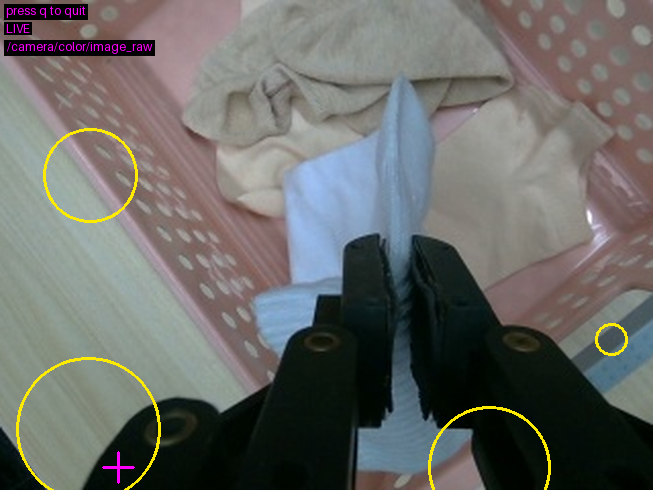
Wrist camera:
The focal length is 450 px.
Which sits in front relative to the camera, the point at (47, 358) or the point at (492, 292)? The point at (492, 292).
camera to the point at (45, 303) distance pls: 0.271 m.
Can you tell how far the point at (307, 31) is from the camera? 0.228 m.
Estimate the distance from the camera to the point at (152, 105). 0.263 m.
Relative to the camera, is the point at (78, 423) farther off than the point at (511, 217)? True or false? True.
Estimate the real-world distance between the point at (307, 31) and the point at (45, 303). 0.216 m.
